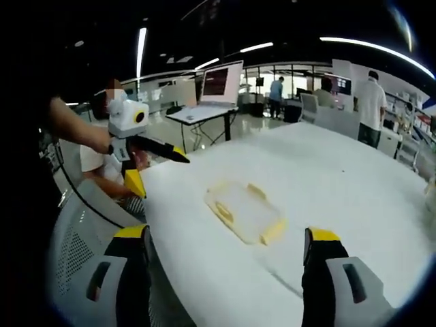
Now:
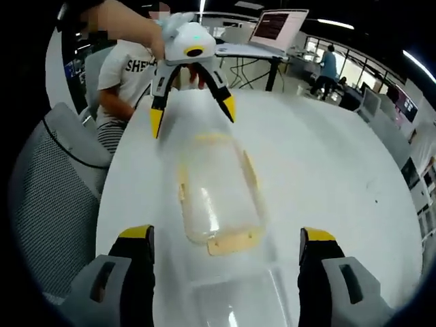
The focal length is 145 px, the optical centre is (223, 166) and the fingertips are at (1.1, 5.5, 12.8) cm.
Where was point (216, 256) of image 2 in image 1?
[268, 244]
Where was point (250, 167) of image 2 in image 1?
[258, 190]
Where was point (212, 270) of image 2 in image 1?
[271, 253]
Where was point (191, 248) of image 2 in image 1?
[249, 247]
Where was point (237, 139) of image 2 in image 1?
[234, 180]
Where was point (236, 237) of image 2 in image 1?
[272, 229]
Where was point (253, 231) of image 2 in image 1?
[278, 222]
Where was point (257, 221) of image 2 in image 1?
[276, 218]
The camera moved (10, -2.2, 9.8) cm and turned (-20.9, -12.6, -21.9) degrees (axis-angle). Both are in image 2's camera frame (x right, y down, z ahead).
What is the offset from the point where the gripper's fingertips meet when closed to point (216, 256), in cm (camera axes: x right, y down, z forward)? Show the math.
Same point in image 1: (268, 244)
Lens distortion: significant, but it mostly cancels in the depth
Corrected for the turn = (268, 244) rotated by (20.9, 12.6, 21.9) degrees = (275, 204)
Parallax in x = 275 - 216 = 59 px
Pixels from centre = 275 - 223 = 52 px
Depth = (focal length · move right - pixels from centre · move ahead) / parallax = (145 · 10 - 52 · 9.8) / 59 = (1450 - 509.6) / 59 = 940.4 / 59 = 15.9 cm
Right of the camera ≈ -0.9 cm
Down from the camera ≈ 11.6 cm
Offset = (right, down, depth) - fingertips = (-0.9, 11.6, 15.9) - (1.1, 5.5, 12.8) = (-2.0, 6.1, 3.1) cm
Would closing now pinch that exact spot? no
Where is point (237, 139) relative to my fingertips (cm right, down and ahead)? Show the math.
Same point in image 1: (234, 180)
Lens distortion: small
Corrected for the turn = (234, 180) rotated by (20.9, 12.6, 21.9) degrees = (271, 137)
Parallax in x = 271 - 237 = 34 px
Pixels from centre = 271 - 223 = 48 px
Depth = (focal length · move right - pixels from centre · move ahead) / parallax = (145 · 10 - 48 · 9.8) / 34 = (1450 - 470.4) / 34 = 979.6 / 34 = 28.8 cm
Right of the camera = (x - centre x) · depth / focal length = (237 - 223) · 28.8 / 145 = 2.8 cm
Down from the camera = (y - centre y) · depth / focal length = (139 - 166) · 28.8 / 145 = -5.4 cm
Offset = (right, down, depth) - fingertips = (2.8, -5.4, 28.8) - (1.1, 5.5, 12.8) = (1.7, -10.9, 16.0) cm
Would closing now pinch that exact spot? no
